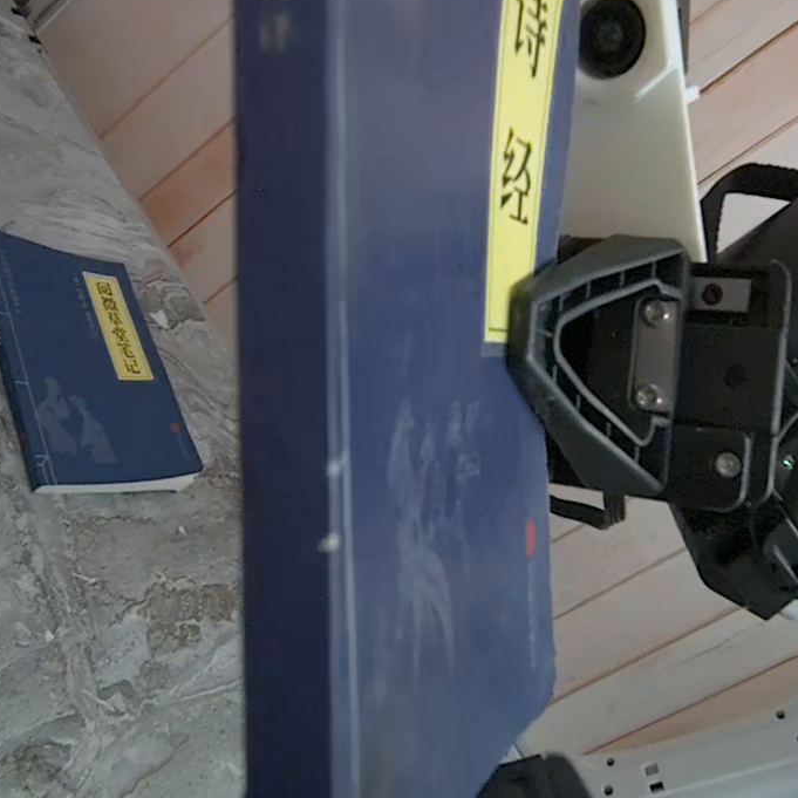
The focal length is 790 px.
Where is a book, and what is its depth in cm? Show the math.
Pixel: (84, 375)
Opposite edges: (55, 249), (121, 491)
Size in pixels = √((121 − 55)² + (491 − 249)²) = 251 px
Actual size ≈ 17.9 cm
Distance from the camera = focal length × actual size / size in pixels = 790 × 17.9 / 251 = 56.3 cm
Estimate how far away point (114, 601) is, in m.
0.479
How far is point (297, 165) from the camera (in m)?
0.064
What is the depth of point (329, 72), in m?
0.063
